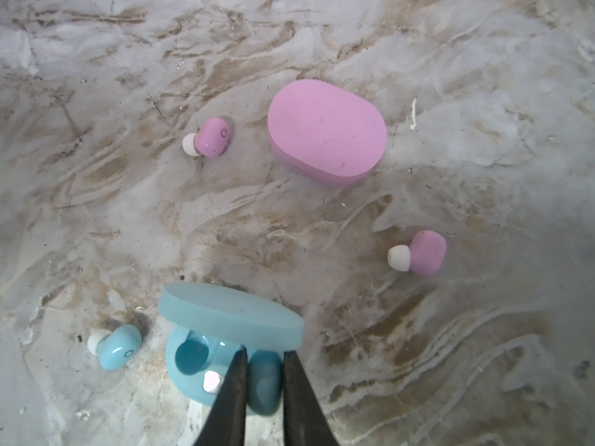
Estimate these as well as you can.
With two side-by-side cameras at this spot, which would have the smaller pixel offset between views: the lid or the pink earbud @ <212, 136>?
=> The pink earbud.
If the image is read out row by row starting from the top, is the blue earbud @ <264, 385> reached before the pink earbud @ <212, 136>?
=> No.
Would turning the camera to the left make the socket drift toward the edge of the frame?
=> No.
